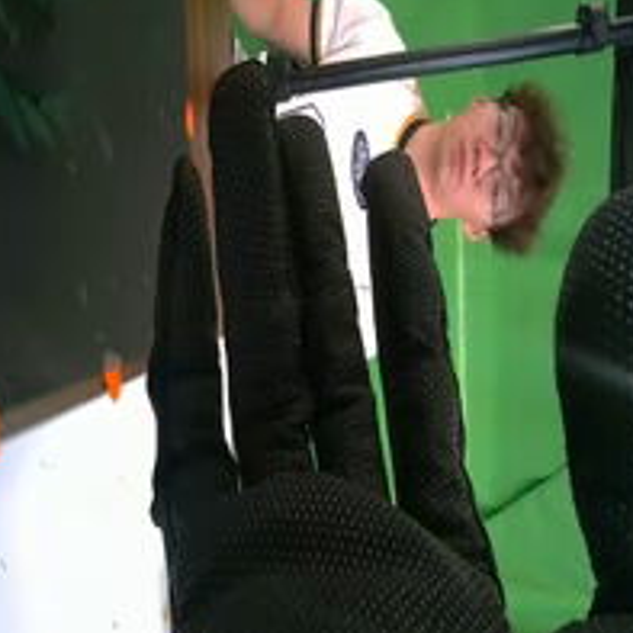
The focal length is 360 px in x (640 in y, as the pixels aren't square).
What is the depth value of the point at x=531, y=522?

Somewhere near 1.175 metres.

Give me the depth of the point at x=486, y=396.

That's 1.173 metres.

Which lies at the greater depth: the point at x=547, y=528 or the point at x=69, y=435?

The point at x=547, y=528 sits farther back.

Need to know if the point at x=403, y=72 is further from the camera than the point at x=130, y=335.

Yes

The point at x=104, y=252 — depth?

Maybe 0.223 metres.

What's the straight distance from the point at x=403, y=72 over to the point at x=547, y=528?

Best guess: 1.117 metres.

